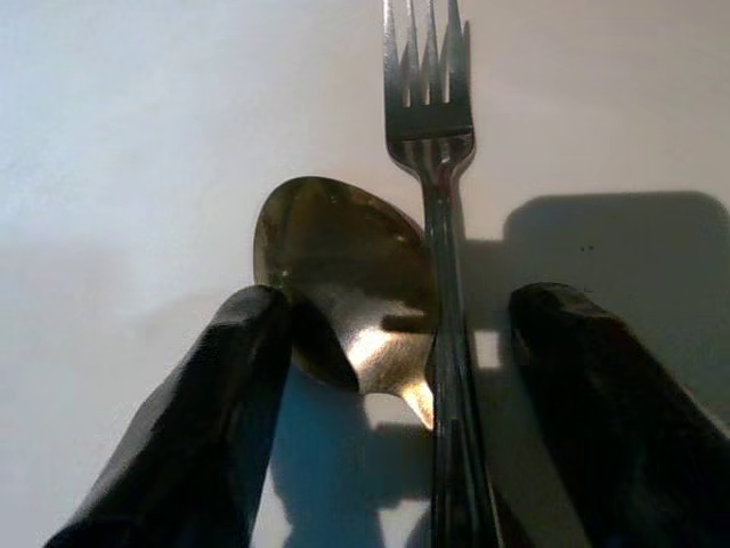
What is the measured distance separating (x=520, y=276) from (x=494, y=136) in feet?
0.130

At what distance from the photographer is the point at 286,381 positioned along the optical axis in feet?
0.351

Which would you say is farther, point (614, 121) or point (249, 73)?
point (249, 73)

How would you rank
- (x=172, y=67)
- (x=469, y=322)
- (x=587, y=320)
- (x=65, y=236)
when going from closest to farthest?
1. (x=587, y=320)
2. (x=469, y=322)
3. (x=65, y=236)
4. (x=172, y=67)

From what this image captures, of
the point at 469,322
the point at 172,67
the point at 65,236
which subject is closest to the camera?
the point at 469,322

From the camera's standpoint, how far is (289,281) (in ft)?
0.356

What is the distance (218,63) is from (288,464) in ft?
0.413

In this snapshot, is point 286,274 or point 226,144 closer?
point 286,274

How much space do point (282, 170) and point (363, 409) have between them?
0.217ft

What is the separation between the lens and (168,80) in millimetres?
152

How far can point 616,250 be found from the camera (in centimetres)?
10.5

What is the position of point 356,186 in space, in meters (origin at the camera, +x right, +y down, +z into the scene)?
(-0.002, -0.020, 0.114)

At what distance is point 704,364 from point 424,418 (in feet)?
0.187

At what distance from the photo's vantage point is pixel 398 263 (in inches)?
3.98

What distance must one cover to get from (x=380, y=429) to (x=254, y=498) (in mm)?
31

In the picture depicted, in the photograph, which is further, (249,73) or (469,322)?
(249,73)

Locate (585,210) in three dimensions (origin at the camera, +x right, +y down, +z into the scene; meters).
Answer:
(0.053, -0.014, 0.110)

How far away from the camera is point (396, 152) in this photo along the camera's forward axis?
11.8 cm

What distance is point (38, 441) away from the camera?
0.330ft

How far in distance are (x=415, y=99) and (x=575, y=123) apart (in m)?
0.042

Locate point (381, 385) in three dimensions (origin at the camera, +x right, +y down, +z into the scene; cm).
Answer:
(0.4, 2.4, 9.7)

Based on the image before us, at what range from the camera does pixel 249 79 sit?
14.6 centimetres

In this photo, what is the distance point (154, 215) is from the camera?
125mm
